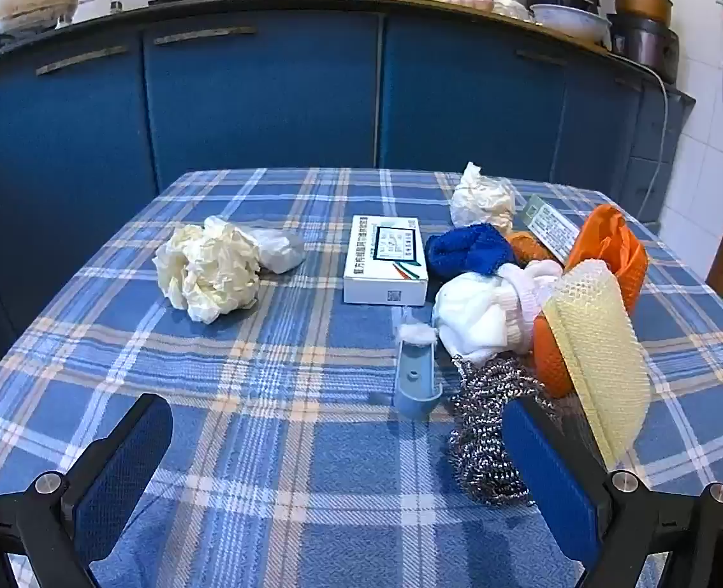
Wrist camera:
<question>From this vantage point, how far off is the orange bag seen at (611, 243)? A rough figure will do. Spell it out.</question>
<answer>Seventeen centimetres.</answer>
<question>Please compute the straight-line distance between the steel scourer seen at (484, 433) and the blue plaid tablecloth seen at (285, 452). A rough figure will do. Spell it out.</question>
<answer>Eight centimetres.</answer>
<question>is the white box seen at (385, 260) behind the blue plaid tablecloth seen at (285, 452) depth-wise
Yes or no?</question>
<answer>Yes.</answer>
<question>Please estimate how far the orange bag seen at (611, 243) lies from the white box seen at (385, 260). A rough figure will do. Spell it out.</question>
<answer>Fourteen centimetres.</answer>
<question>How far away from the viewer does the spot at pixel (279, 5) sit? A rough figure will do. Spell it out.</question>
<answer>Forty-seven centimetres.</answer>
